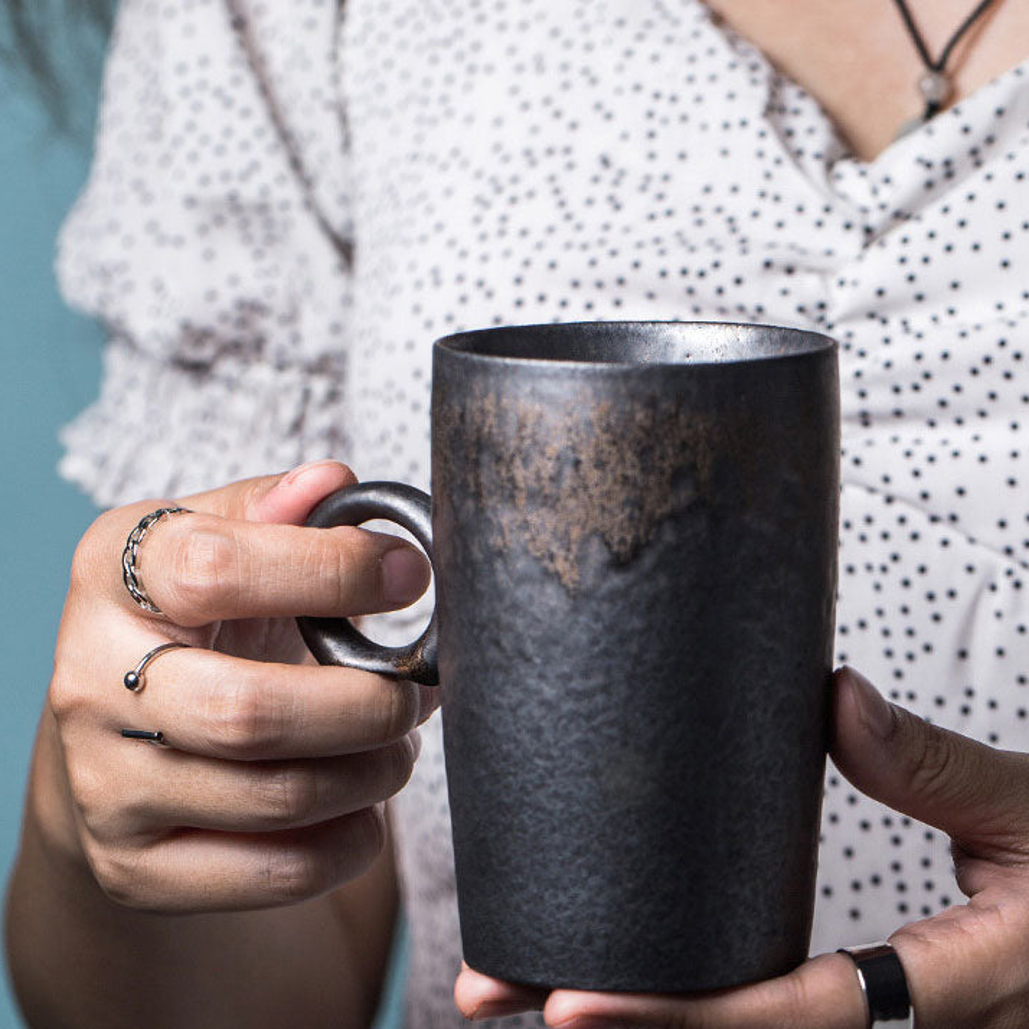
### How far does the camera sit from the wide silver ring at 884,998? [inches] Digits only.
16

### From the wide silver ring at 884,998, how far is the black ceramic mug at 624,640? [inches] Digits only.
4

